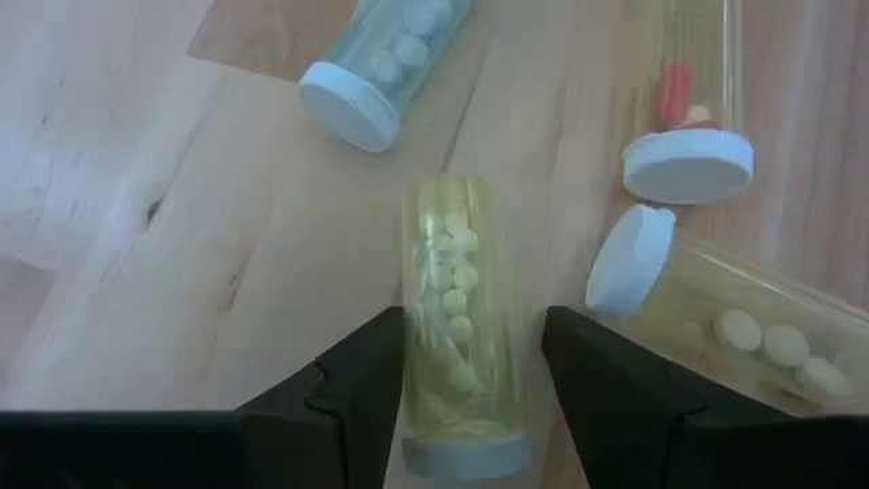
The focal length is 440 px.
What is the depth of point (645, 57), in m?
0.10
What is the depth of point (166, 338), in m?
0.10
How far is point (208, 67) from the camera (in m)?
0.11
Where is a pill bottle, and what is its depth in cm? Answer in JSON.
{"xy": [466, 446], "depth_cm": 8.3}
